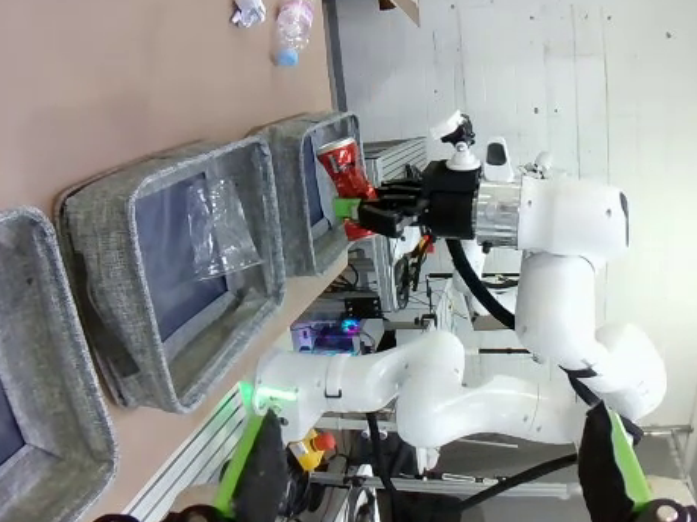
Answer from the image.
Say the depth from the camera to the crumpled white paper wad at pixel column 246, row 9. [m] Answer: Somewhere near 0.715 meters.
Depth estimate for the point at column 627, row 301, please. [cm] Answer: Close to 353.4 centimeters.
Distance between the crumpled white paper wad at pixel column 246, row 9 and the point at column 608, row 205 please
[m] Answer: About 0.543 meters apart.
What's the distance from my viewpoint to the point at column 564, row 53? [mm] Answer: About 3234 millimeters.
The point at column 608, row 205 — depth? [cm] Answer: I'd say 56.0 centimeters.
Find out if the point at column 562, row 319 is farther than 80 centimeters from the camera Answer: nope
